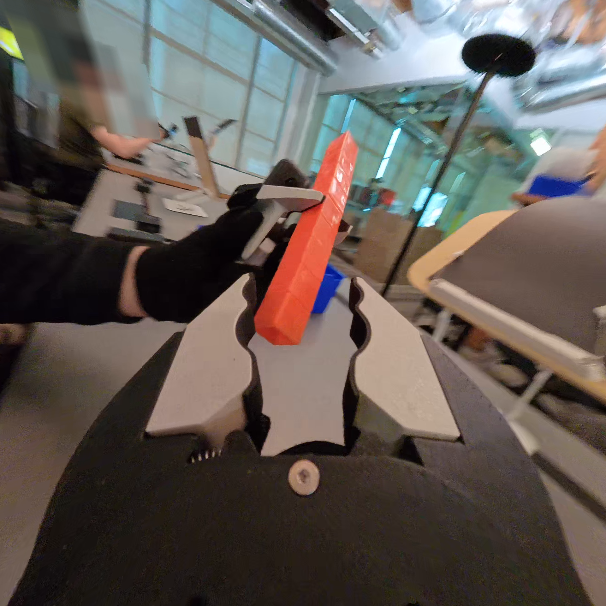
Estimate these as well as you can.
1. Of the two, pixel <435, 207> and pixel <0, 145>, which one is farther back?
Pixel <435, 207>.
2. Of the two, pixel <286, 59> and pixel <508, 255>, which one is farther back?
Pixel <286, 59>.
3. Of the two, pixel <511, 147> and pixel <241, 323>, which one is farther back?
Pixel <511, 147>.
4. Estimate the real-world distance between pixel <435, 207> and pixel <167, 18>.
About 5.07 meters.
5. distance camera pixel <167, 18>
About 3.59 meters.
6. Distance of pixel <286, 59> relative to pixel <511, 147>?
About 4.01 meters.
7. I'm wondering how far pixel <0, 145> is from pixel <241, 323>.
About 2.37 meters.
